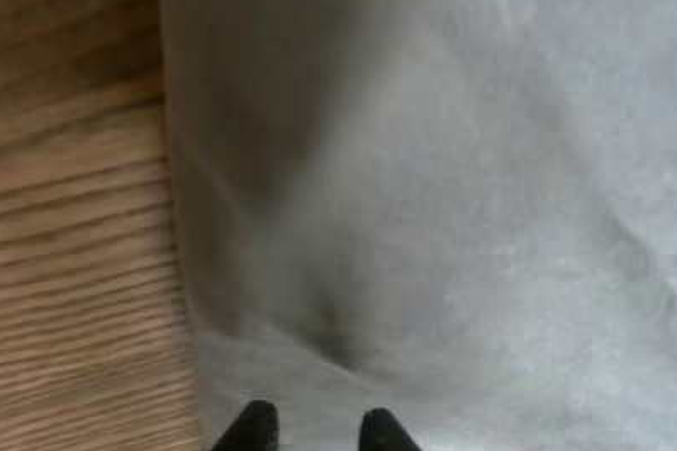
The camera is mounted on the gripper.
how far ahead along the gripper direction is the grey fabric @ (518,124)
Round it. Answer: approximately 6 cm
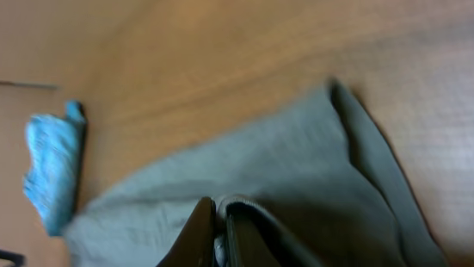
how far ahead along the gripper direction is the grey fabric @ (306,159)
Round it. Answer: approximately 7 cm
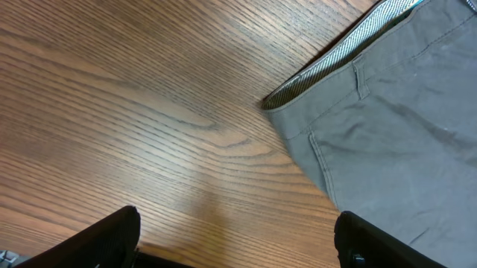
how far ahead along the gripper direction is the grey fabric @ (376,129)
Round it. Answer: approximately 16 cm
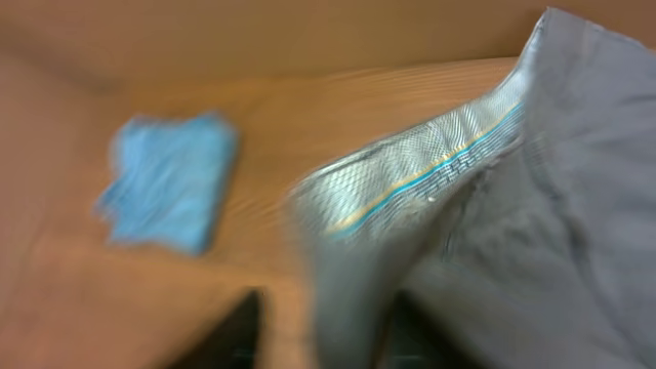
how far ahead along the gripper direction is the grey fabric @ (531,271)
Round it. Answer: approximately 25 cm
